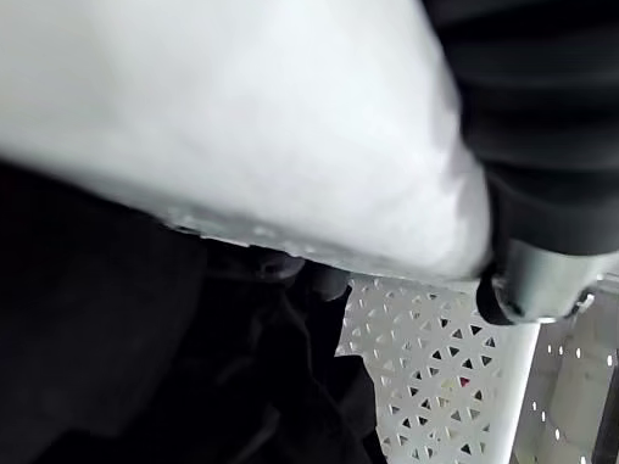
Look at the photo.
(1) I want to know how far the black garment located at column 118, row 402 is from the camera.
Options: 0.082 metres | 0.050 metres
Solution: 0.082 metres
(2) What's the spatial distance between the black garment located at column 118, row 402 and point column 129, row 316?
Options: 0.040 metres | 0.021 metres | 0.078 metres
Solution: 0.021 metres
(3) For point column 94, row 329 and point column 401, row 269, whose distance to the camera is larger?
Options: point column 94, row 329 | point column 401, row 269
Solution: point column 401, row 269
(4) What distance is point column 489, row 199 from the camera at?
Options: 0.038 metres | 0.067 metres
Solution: 0.067 metres
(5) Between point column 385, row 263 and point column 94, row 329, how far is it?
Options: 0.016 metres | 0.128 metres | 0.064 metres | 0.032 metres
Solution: 0.064 metres
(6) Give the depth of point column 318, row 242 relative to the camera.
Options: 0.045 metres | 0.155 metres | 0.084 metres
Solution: 0.084 metres
